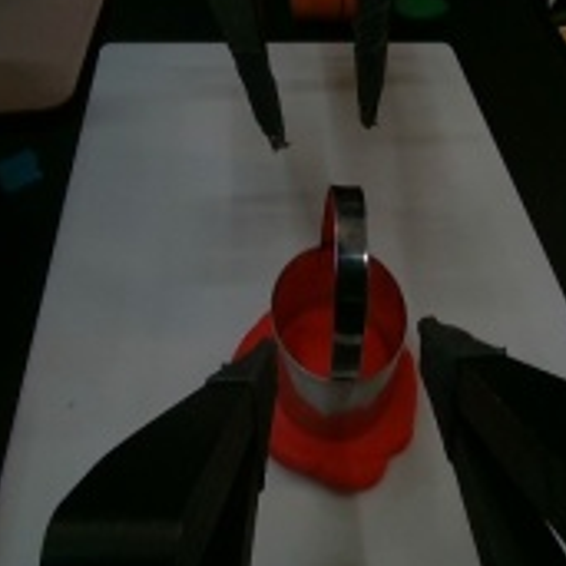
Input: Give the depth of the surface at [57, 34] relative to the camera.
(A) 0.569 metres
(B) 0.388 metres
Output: B
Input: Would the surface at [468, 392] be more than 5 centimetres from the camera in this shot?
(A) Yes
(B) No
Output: A
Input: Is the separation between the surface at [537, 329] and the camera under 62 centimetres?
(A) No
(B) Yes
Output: B
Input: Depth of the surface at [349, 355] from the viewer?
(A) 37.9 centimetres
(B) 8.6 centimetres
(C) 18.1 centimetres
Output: C
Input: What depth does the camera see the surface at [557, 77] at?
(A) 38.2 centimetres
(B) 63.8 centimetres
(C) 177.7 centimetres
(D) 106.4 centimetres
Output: A
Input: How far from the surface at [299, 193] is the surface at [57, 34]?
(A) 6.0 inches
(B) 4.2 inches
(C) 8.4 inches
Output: C
